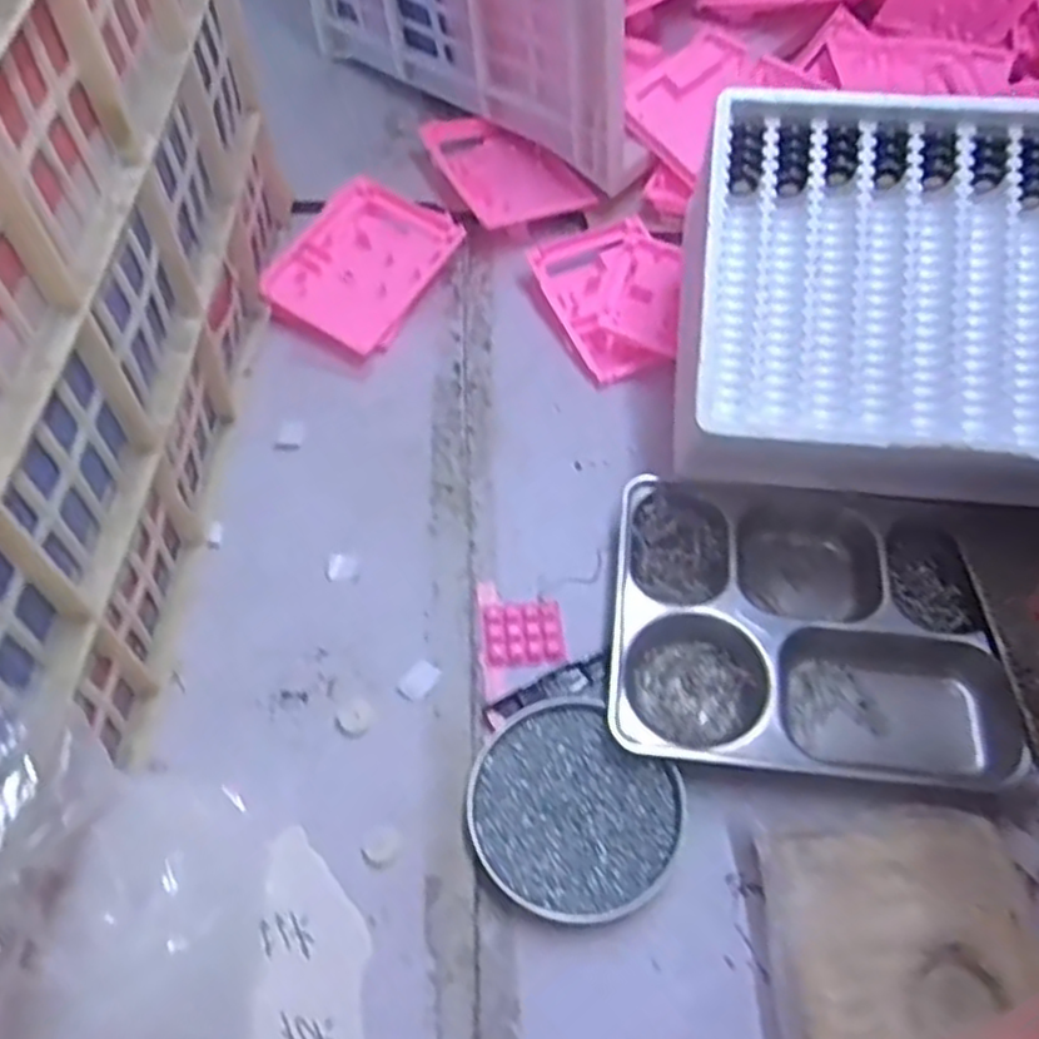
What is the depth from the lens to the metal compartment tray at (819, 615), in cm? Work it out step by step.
Edge pixels: (608, 681), (1034, 724)
True span across the view: about 31.1 cm
Span in the image = sqrt((1034 - 608)^2 + (724 - 681)^2) = 428 px
Focal length: about 860 px
Distance = focal length * true span / span in the image = 860 * 31.1 / 428 = 62.5 cm
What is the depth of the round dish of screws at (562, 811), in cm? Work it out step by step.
Edge pixels: (577, 695), (577, 926)
True span across the view: about 15.0 cm
Span in the image = 926 - 695 = 231 px
Distance = focal length * true span / span in the image = 860 * 15.0 / 231 = 55.8 cm
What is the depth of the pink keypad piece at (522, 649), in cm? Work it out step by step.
Edge pixels: (488, 582), (488, 702)
True span across the view: about 8.8 cm
Span in the image = 702 - 582 = 120 px
Distance = focal length * true span / span in the image = 860 * 8.8 / 120 = 63.1 cm
